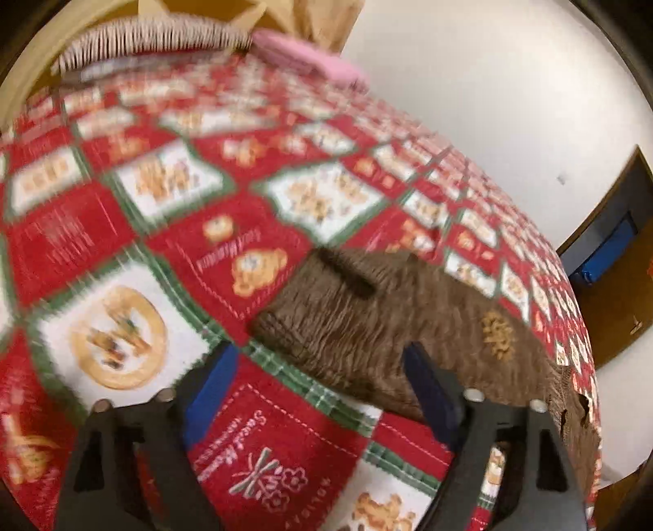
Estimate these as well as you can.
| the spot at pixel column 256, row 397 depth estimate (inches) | 4 |
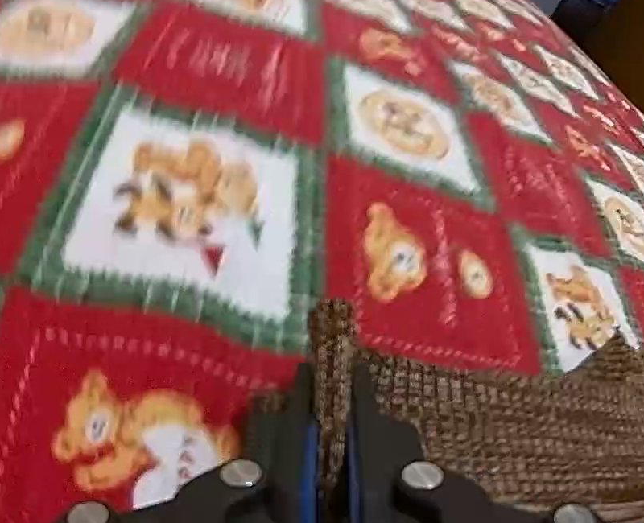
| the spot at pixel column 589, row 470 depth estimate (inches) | 5 |
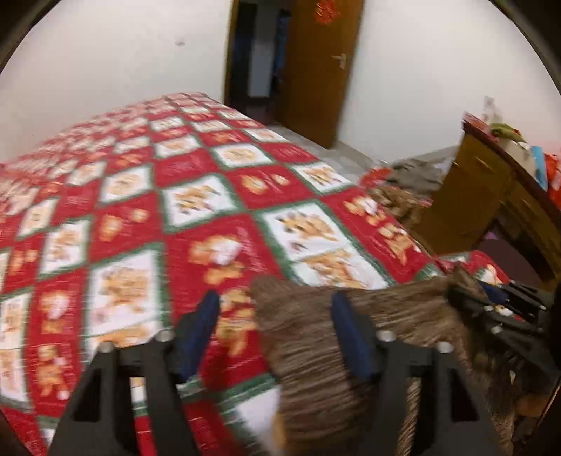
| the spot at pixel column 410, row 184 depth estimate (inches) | 46 |
